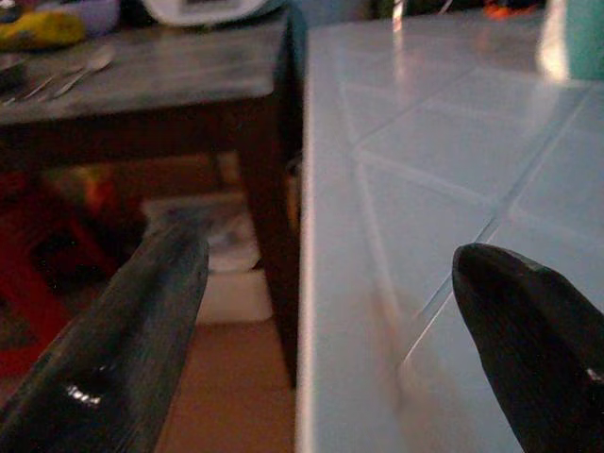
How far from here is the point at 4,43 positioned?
27.98 inches

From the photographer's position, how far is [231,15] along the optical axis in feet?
2.315

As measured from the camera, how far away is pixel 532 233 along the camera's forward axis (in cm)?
17.1

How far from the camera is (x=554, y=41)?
1.019ft

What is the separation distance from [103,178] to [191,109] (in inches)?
28.65

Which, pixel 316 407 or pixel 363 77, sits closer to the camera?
pixel 316 407

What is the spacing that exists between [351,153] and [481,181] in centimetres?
8.4

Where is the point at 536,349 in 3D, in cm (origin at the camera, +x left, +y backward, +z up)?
(-4.2, -6.8, -2.3)

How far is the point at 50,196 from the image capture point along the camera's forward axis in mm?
875

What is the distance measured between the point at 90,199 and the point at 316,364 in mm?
1088

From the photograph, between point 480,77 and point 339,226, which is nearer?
point 339,226

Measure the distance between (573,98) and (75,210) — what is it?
105.1 centimetres

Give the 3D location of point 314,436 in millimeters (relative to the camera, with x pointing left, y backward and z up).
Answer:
(-3, -111, -62)

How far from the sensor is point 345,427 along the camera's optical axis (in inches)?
4.35

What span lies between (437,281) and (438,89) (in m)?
0.247

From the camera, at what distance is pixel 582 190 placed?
0.193 m

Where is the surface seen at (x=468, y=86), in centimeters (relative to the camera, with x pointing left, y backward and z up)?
(-14.8, -33.9, 12.5)

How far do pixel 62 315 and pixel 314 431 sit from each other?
3.232 ft

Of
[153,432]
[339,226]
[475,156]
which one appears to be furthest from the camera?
[475,156]

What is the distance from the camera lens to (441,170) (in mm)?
223

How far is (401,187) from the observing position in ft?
0.699

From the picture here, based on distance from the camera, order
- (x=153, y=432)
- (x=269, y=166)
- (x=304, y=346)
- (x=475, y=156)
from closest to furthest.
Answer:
(x=153, y=432) < (x=304, y=346) < (x=475, y=156) < (x=269, y=166)

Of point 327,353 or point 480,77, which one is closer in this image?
point 327,353
